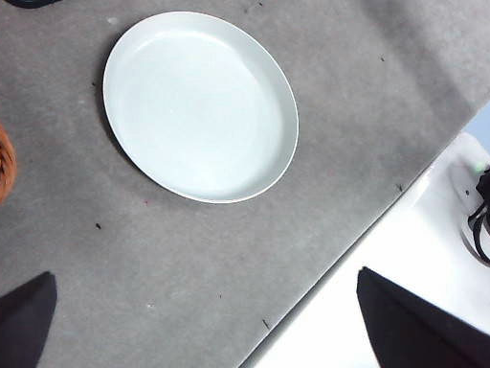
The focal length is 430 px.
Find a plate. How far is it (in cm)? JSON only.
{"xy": [199, 100], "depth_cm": 40.3}
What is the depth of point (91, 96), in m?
0.367
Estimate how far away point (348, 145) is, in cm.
46.3
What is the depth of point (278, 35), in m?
0.473
